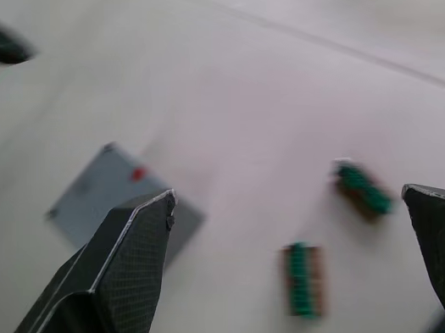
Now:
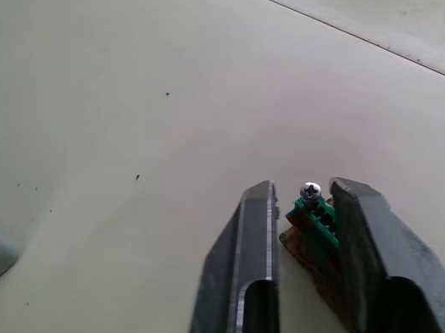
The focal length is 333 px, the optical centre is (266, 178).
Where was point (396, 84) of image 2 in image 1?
[409, 89]
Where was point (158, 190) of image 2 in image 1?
[288, 167]
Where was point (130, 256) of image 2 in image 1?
[282, 197]
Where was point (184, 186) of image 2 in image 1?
[299, 164]
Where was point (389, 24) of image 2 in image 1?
[408, 45]
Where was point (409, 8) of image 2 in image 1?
[423, 28]
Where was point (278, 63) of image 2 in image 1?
[339, 86]
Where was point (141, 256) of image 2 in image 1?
[286, 197]
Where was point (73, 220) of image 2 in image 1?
[252, 185]
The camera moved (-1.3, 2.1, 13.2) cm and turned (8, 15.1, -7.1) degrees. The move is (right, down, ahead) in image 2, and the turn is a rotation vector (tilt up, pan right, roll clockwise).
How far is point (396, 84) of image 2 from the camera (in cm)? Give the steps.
Match in image 1: (409, 89)
Lens distortion: small
With the camera's turn undone = (409, 89) rotated by (-8, -15.1, 7.1) degrees = (318, 153)
Parallax in x = 318 - 396 = -78 px
Pixels from centre = 318 - 266 = 52 px
Depth = (focal length * move right - pixels from centre * move ahead) / parallax = (333 * (-1.3) - 52 * 13.2) / (-78) = (-432.9 - 686.4) / (-78) = -1119.3 / (-78) = 14.3 cm
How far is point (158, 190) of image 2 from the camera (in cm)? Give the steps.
Match in image 1: (288, 167)
Lens distortion: small
With the camera's turn undone = (288, 167) rotated by (-8, -15.1, 7.1) degrees = (198, 211)
Parallax in x = 198 - 158 = 40 px
Pixels from centre = 198 - 266 = -68 px
Depth = (focal length * move right - pixels from centre * move ahead) / parallax = (333 * (-1.3) - (-68) * 13.2) / 40 = (-432.9 - (-897.6)) / 40 = 464.7 / 40 = 11.6 cm
